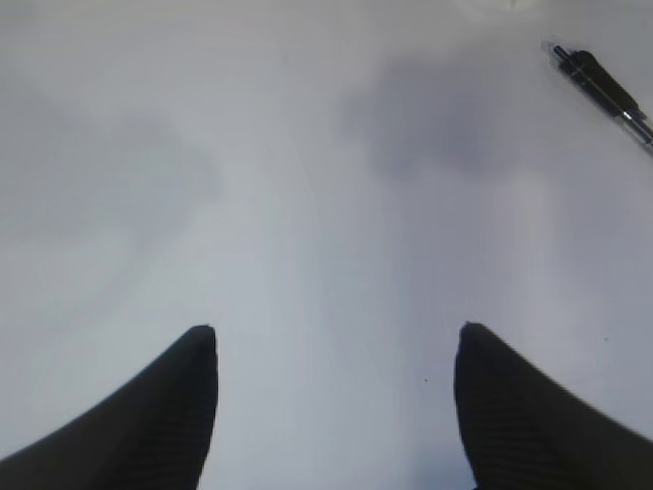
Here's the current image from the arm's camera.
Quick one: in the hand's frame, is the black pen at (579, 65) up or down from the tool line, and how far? up by 56 millimetres
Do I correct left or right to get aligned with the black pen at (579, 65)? right
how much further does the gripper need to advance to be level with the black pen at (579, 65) 192 millimetres
